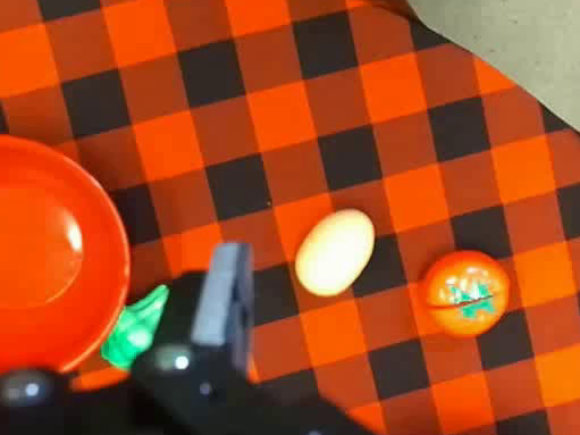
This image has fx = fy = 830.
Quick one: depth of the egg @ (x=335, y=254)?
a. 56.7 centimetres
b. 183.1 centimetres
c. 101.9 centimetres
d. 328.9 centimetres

a

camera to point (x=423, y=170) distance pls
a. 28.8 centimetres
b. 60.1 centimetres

b

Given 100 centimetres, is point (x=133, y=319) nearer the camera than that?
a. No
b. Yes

b

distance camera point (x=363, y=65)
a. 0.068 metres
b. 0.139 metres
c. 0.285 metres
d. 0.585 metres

d

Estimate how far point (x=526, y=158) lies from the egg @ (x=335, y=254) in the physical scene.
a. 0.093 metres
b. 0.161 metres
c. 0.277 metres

b

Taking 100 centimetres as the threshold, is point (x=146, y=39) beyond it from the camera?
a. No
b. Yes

a

